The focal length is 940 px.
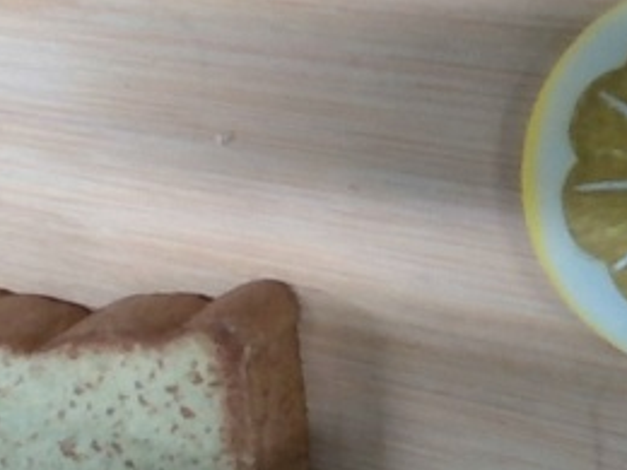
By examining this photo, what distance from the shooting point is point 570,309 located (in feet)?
0.467

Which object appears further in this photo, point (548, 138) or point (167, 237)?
point (167, 237)

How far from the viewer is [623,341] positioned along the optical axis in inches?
5.40

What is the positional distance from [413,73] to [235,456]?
6.7 centimetres

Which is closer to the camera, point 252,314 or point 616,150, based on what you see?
point 616,150

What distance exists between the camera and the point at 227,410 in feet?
0.491

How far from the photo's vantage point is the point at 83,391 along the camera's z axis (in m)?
0.160

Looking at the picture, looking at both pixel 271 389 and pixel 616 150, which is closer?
pixel 616 150

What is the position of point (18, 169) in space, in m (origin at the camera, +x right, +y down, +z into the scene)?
(-0.055, -0.012, 0.174)

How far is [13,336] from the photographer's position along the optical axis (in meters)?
0.166

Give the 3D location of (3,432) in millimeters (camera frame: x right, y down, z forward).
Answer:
(-56, 36, 169)

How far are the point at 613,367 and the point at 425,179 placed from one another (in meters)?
0.040

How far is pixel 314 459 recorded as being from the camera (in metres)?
0.167

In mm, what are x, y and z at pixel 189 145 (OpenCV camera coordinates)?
(-21, -15, 159)

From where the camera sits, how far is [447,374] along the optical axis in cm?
15.3

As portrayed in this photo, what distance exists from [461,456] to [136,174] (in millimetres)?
74

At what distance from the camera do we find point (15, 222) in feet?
0.584

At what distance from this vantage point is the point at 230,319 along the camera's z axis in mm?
150

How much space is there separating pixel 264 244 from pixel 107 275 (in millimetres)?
34

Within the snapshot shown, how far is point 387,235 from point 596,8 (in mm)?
47
